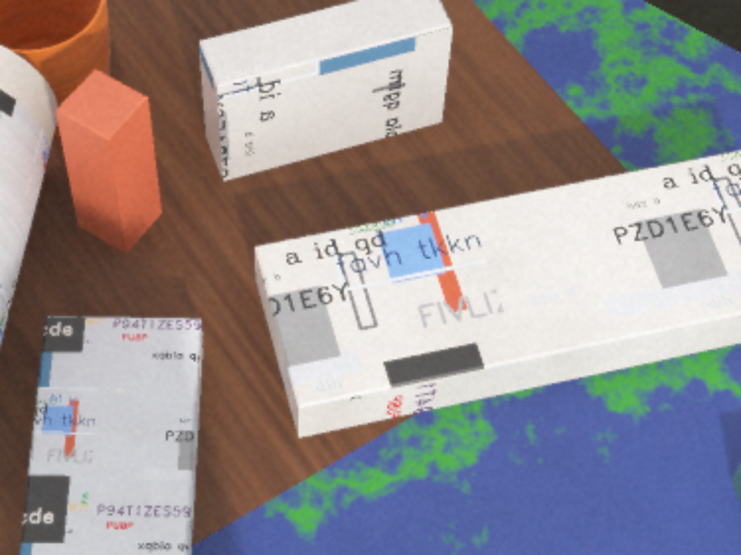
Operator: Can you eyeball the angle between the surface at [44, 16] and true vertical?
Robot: roughly 6 degrees
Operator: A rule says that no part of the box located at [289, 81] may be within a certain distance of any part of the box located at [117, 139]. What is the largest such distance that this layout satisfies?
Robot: roughly 2.3 cm
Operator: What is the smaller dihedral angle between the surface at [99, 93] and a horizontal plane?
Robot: roughly 0 degrees
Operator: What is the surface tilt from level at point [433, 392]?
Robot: roughly 90 degrees
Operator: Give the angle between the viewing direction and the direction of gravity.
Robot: roughly 33 degrees
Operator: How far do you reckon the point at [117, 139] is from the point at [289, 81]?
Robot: roughly 6.2 cm
